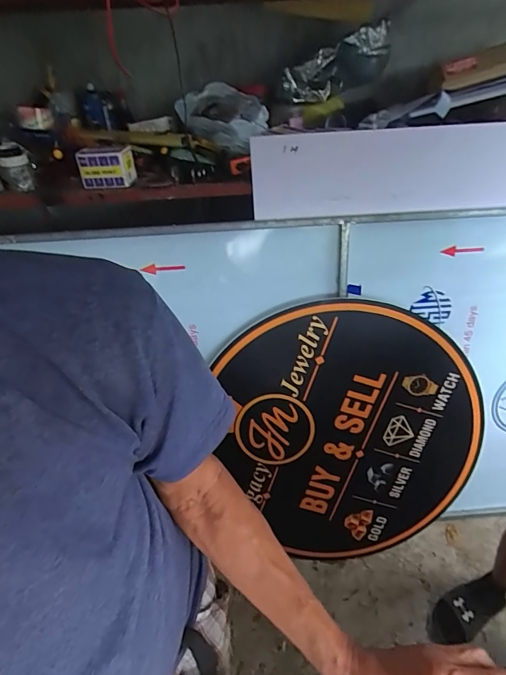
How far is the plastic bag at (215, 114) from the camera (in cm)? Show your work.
Endpoints: (186, 95), (264, 133)
Physical size ≈ 22.8 cm
Size in the image = √((264 - 186)² + (133 - 95)²) = 87 px
Focal length ≈ 380 px
Distance from the camera = focal length × physical size / size in the image = 380 × 22.8 / 87 = 99.6 cm
